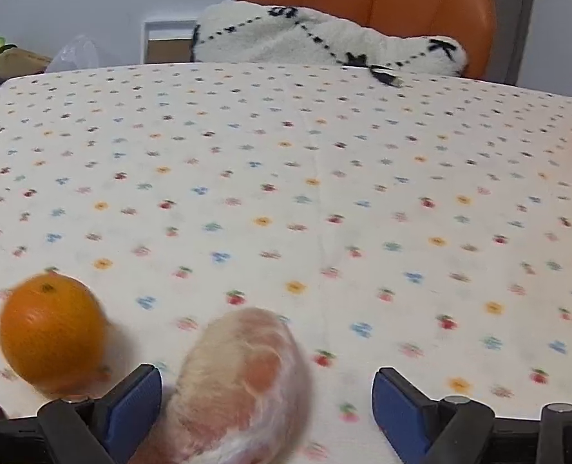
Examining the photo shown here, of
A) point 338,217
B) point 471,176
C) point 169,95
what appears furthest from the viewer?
point 169,95

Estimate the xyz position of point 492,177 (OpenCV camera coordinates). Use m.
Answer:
(0.131, -0.036, 0.285)

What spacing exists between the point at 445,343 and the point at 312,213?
99mm

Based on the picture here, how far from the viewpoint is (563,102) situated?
0.442 metres

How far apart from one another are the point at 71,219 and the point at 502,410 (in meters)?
0.222

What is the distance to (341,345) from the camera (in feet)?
0.585

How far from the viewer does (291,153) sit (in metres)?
0.299

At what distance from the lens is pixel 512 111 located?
394 millimetres

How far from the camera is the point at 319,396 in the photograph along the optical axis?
16.0 centimetres

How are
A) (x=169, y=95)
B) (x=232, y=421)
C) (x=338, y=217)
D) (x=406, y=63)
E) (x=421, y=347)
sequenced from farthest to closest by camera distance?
(x=406, y=63)
(x=169, y=95)
(x=338, y=217)
(x=421, y=347)
(x=232, y=421)

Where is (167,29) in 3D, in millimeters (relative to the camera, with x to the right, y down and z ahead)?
(-400, -704, 1528)

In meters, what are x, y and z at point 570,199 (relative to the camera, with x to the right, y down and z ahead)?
(0.185, -0.024, 0.275)

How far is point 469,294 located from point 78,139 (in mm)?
269

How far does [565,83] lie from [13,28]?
192.5cm

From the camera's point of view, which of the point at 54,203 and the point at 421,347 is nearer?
the point at 421,347

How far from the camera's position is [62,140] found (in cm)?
31.2

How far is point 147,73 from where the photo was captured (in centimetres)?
42.8

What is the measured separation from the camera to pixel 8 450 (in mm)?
73

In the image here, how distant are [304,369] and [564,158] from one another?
27.8cm

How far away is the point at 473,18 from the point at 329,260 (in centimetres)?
67.6

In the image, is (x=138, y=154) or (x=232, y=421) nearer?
(x=232, y=421)

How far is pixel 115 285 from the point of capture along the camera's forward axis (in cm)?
20.0
